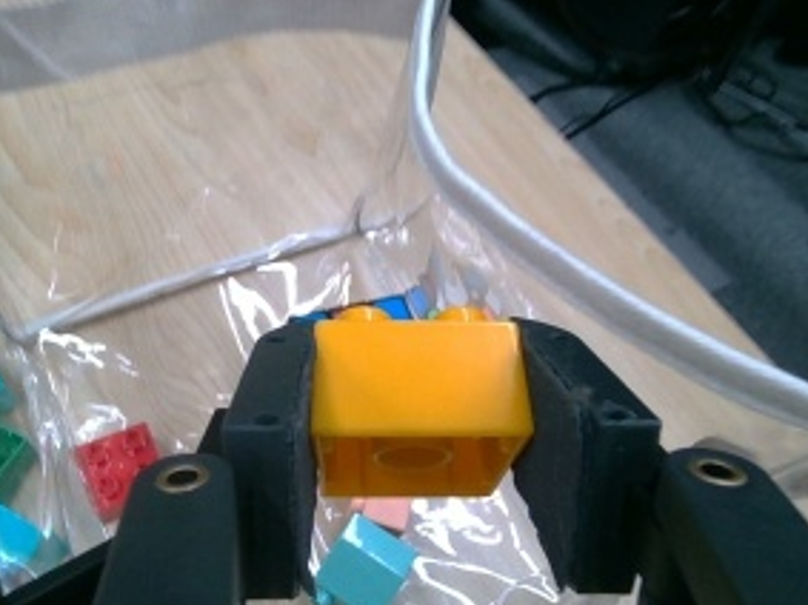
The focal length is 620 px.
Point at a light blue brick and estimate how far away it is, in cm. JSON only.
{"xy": [364, 572], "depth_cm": 25.1}
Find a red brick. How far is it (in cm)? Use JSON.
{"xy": [115, 463], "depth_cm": 26.7}
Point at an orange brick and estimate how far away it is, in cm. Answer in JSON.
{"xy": [418, 400], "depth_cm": 9.1}
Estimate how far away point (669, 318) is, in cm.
11.7
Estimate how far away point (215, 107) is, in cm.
41.8
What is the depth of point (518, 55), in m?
1.626
